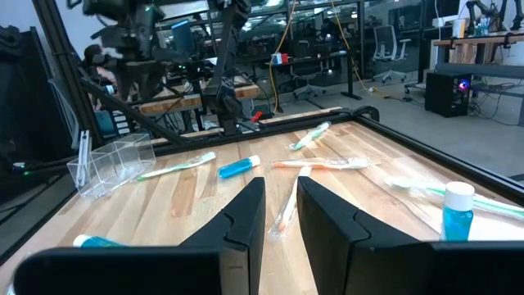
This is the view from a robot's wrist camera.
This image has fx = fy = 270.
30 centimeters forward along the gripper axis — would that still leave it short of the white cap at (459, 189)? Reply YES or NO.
NO
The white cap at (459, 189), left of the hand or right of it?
right
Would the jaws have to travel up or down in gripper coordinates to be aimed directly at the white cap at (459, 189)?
down
